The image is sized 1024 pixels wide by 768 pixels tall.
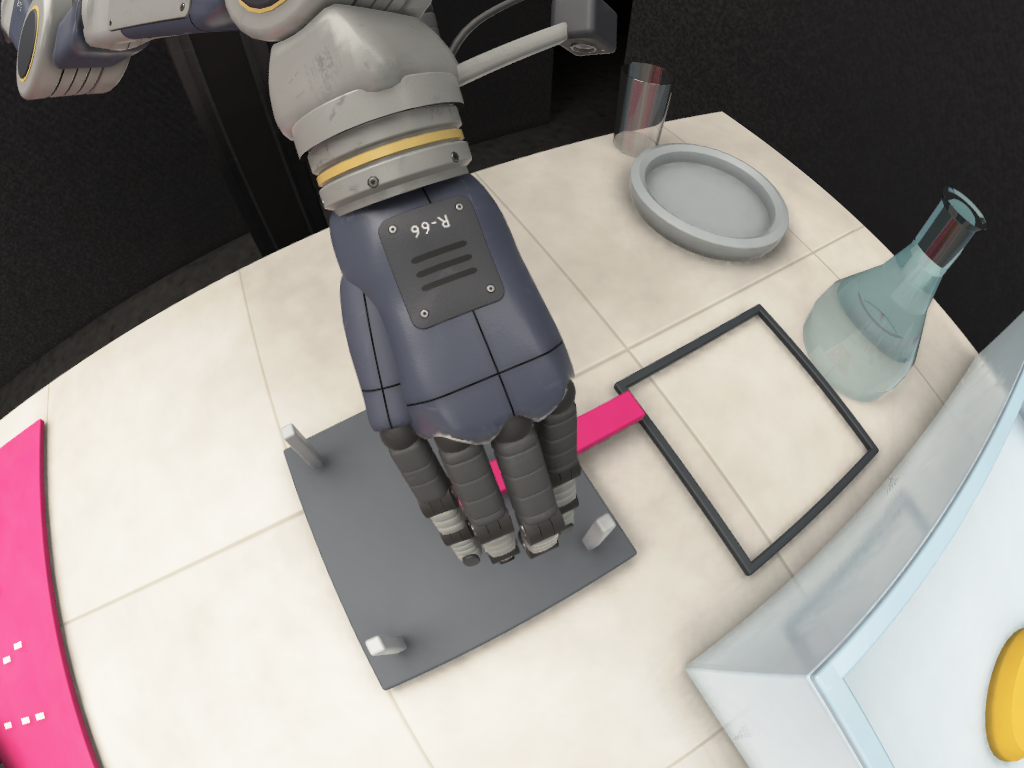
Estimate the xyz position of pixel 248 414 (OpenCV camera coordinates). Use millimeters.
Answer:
(-234, 27, 386)

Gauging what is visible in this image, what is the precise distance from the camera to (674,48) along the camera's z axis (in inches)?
42.56

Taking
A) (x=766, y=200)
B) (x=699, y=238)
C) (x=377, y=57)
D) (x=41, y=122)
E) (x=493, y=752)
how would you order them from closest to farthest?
(x=377, y=57), (x=493, y=752), (x=699, y=238), (x=766, y=200), (x=41, y=122)

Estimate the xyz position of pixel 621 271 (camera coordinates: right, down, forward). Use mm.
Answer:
(109, -112, 466)

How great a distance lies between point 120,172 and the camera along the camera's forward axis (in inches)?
43.26

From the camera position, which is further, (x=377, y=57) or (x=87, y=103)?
(x=87, y=103)

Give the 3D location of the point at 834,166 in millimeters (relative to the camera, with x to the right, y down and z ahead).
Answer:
(737, -497, 859)

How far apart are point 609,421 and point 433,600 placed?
0.181 meters

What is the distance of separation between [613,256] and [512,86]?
159.7 centimetres

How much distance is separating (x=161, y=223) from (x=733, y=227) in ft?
5.756

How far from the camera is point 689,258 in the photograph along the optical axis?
477mm

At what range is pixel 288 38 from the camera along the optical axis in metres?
0.125

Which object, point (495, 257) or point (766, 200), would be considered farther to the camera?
point (766, 200)

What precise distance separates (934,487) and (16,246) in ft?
7.124

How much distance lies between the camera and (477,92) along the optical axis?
5.339 ft

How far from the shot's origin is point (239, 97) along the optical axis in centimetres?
63.0

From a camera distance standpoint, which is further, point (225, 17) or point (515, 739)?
point (515, 739)

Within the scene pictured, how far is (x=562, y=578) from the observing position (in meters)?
0.310

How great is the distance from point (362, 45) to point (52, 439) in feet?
1.815

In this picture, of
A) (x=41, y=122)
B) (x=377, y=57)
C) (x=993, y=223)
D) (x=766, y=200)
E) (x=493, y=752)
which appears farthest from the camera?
(x=41, y=122)

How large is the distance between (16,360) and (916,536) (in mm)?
2495

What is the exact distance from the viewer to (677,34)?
1.041 metres

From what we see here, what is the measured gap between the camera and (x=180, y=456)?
36.4 centimetres
